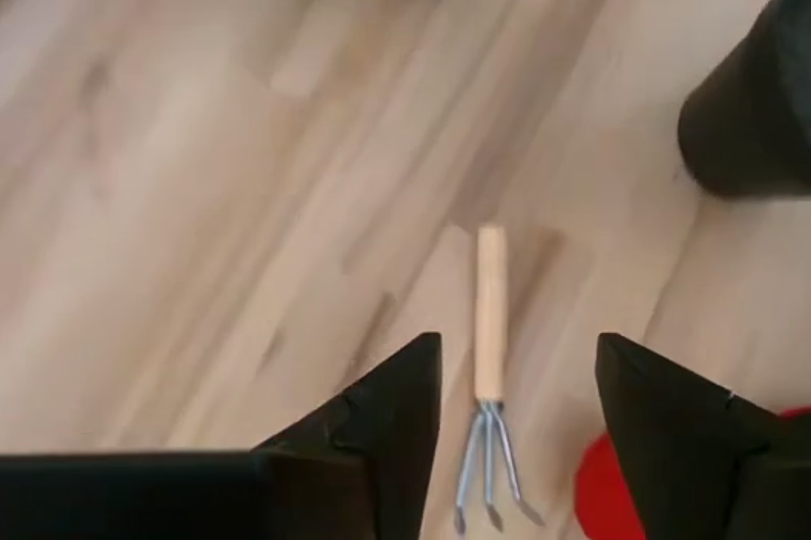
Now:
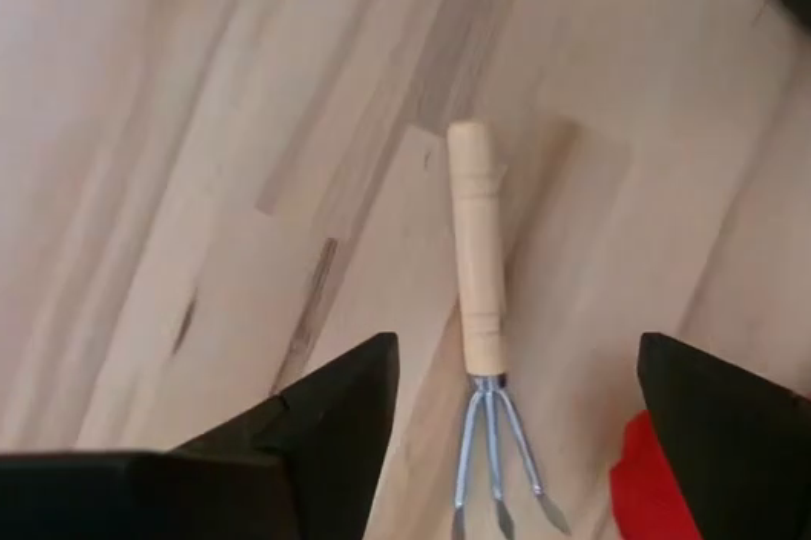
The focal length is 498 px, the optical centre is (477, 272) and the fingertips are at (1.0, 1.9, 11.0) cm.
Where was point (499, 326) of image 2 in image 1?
[502, 364]
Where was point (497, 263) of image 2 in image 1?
[504, 321]
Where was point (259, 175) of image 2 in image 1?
[343, 247]
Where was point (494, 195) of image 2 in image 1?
[506, 275]
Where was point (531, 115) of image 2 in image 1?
[531, 226]
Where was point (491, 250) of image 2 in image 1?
[501, 312]
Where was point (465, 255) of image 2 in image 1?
[483, 313]
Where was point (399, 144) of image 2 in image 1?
[441, 236]
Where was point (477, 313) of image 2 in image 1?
[487, 353]
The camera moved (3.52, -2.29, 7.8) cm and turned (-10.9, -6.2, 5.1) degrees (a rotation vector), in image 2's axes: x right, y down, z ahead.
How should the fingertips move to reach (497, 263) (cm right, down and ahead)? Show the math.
Match in image 1: (504, 321)
Lens distortion: small
Corrected for the turn = (504, 321) rotated by (10.9, 6.2, -5.1) degrees = (559, 221)
Disparity in x = 559 − 497 = 62 px
Pixels from centre = 559 − 477 = 82 px
Depth = (focal length × move right − pixels from centre × move ahead) / disparity = (498 × 3.52 − 82 × 7.8) / 62 = (1752.96 − 639.6) / 62 = 1113.36 / 62 = 18.0 cm
Right of the camera = (x − centre x) × depth / focal length = (497 − 477) × 18.0 / 498 = 0.7 cm
Down from the camera = (y − centre y) × depth / focal length = (263 − 272) × 18.0 / 498 = -0.3 cm
Offset = (right, down, depth) − fingertips = (0.7, -0.3, 18.0) − (1.0, 1.9, 11.0) = (-0.3, -2.2, 7.0) cm
Between the fingers? no
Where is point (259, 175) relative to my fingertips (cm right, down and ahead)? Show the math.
Match in image 1: (343, 247)
Lens distortion: small
Corrected for the turn = (343, 247) rotated by (10.9, 6.2, -5.1) degrees = (391, 162)
Disparity in x = 391 − 259 = 132 px
Pixels from centre = 391 − 477 = -86 px
Depth = (focal length × move right − pixels from centre × move ahead) / disparity = (498 × 3.52 − (-86) × 7.8) / 132 = (1752.96 − (-670.8)) / 132 = 2423.76 / 132 = 18.4 cm
Right of the camera = (x − centre x) × depth / focal length = (259 − 477) × 18.4 / 498 = -8.1 cm
Down from the camera = (y − centre y) × depth / focal length = (175 − 272) × 18.4 / 498 = -3.6 cm
Offset = (right, down, depth) − fingertips = (-8.1, -3.6, 18.4) − (1.0, 1.9, 11.0) = (-9.1, -5.5, 7.4) cm
Between the fingers? no
